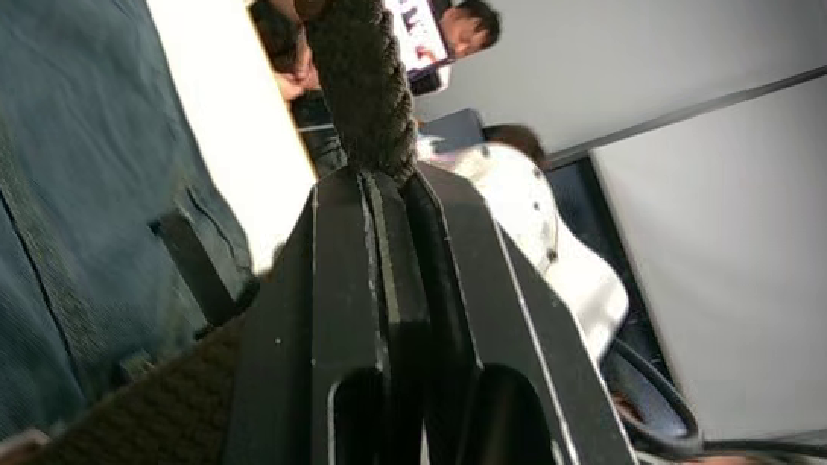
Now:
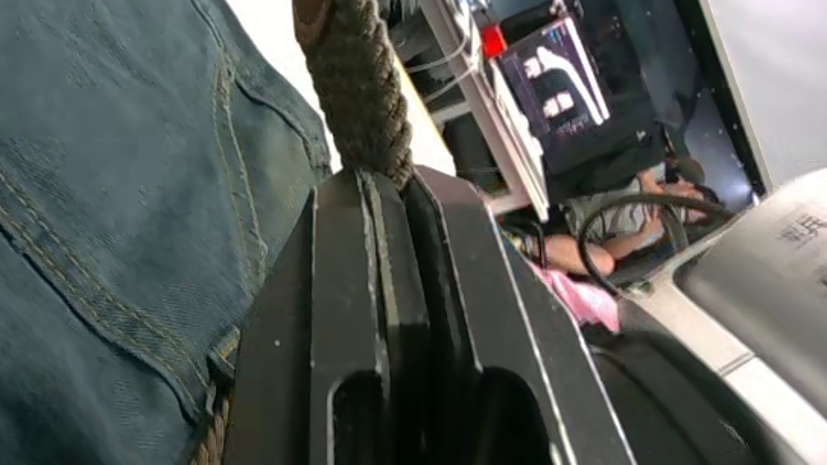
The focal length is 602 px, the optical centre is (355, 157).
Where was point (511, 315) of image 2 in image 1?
on the gripper
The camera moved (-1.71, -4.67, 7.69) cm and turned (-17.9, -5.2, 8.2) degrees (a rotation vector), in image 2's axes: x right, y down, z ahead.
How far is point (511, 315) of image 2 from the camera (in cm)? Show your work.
Same point in image 1: it moves with the camera, so can't triangulate
Depth ≈ 6.1 cm
